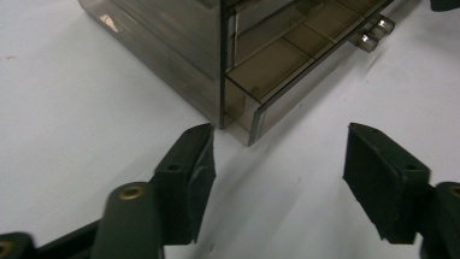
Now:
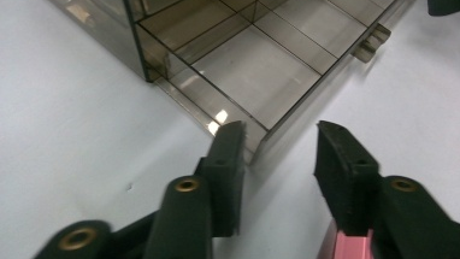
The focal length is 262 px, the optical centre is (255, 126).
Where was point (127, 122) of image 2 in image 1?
hidden
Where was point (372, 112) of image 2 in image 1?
[453, 160]
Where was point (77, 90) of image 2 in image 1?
[150, 137]
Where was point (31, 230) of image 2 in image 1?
out of view
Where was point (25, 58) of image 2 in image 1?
[100, 102]
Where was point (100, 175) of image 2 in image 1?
hidden
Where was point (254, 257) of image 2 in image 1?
out of view
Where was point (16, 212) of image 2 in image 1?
out of view
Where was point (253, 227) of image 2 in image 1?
out of view
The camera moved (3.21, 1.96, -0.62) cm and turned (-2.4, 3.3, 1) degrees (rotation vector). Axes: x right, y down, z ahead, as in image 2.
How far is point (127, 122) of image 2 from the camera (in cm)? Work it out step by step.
In image 1: hidden, so can't triangulate
Estimated depth ≈ 13.1 cm
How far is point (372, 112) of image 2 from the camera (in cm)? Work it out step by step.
In image 1: (453, 160)
Lens distortion: small
Corrected for the turn = (453, 160) rotated by (2.4, -3.3, -1) degrees = (430, 145)
Shift in x = 430 − 372 = 58 px
Pixels from centre = 430 − 255 = 175 px
Depth = (focal length × move right − pixels from centre × move ahead) ÷ shift = (262 × 3.21 − 175 × (-0.62)) ÷ 58 = (841.02 − (-108.5)) ÷ 58 = 949.52 ÷ 58 = 16.4 cm
